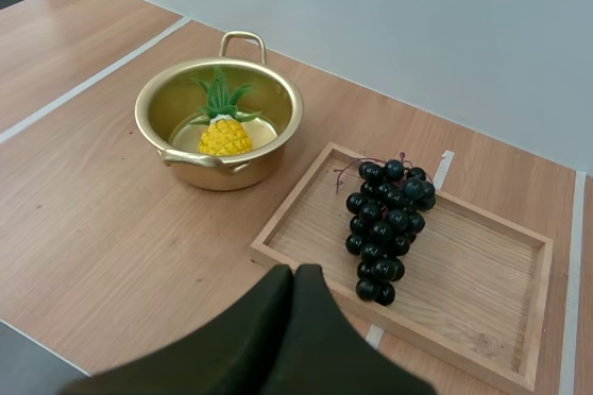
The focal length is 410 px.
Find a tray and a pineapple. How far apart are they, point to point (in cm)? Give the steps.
Tray: pixel (500, 278), depth ≈ 39.9 cm
Pineapple: pixel (224, 130), depth ≈ 41.8 cm
Offset across the image ≈ 31.0 cm
Depth offset = 41.8 - 39.9 = 1.9 cm
Distance = √(offset across the image² + depth offset²) = √(31.0² + 1.9²) = 31.1 cm
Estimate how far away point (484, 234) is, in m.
0.432
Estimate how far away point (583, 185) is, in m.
0.513
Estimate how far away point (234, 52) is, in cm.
60.3
